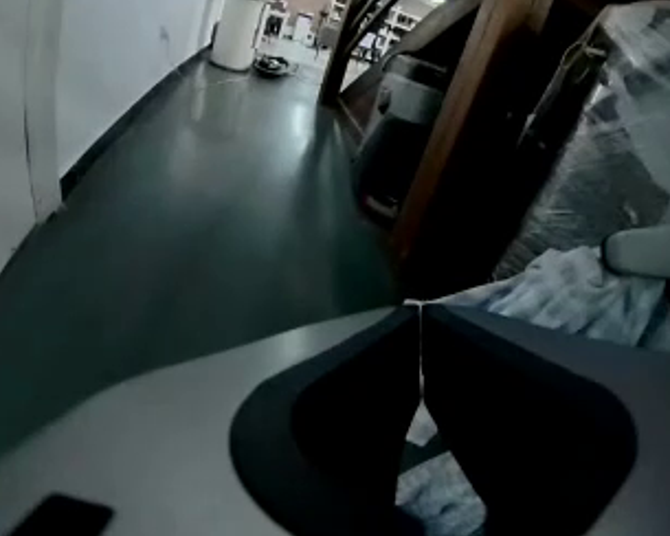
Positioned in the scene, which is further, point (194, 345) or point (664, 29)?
point (194, 345)

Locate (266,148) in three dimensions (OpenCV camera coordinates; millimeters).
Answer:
(-386, -622, 1736)

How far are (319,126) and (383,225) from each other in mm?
1137

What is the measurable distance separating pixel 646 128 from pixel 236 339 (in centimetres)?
99.9

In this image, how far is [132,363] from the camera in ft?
2.473

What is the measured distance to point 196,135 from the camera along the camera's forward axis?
1621 millimetres

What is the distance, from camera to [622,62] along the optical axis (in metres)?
0.382

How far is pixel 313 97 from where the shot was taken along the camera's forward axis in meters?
2.699

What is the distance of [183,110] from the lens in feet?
5.831

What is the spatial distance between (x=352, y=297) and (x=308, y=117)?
1.694 metres

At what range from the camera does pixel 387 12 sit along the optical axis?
1.612 metres

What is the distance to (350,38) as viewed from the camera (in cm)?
218.5

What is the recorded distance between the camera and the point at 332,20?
5.515 metres

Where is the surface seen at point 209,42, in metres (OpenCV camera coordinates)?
(-1.490, -2.289, 3.036)

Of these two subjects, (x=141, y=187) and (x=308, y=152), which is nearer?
(x=141, y=187)

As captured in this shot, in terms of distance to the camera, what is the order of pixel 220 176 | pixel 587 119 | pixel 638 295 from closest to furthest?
pixel 638 295 → pixel 587 119 → pixel 220 176

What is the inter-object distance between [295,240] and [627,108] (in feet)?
3.533

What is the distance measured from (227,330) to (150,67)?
5.126 feet

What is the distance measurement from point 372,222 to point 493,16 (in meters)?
0.959

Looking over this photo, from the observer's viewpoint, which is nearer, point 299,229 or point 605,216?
point 605,216

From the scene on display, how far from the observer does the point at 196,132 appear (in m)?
1.641

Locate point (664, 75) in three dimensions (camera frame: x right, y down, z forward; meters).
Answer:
(0.536, -0.273, 0.309)

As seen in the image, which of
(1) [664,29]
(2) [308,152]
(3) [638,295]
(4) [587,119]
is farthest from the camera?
(2) [308,152]
